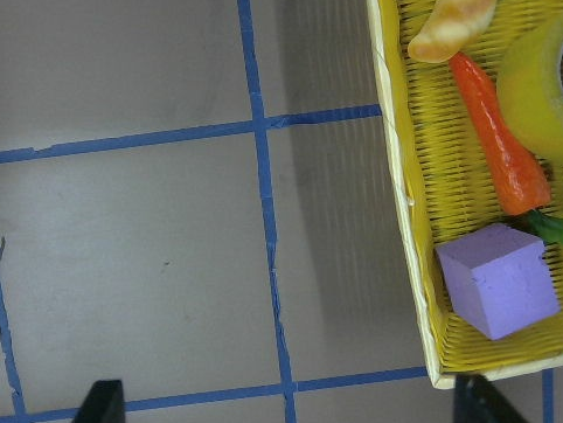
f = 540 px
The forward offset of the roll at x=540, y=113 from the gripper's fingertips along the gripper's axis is 0.231 m.
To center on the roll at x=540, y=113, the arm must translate right.
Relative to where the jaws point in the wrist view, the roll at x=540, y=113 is 0.091 m up.
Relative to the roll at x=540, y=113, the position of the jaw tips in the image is lower.
